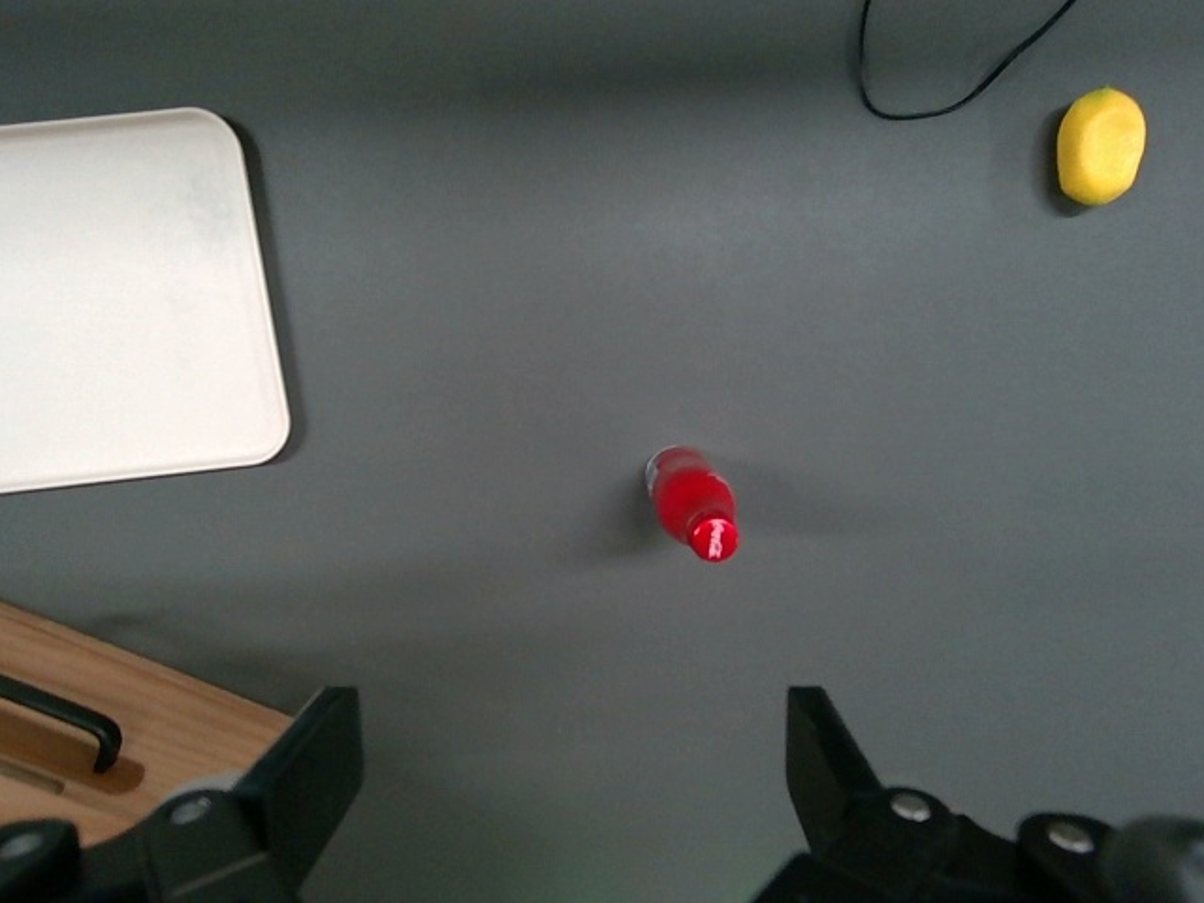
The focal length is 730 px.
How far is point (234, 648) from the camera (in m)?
0.614
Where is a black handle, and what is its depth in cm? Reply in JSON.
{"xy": [66, 715], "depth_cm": 47.5}
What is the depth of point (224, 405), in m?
0.578
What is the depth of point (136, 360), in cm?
56.9
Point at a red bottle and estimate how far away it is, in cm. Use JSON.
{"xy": [691, 506], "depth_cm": 45.2}
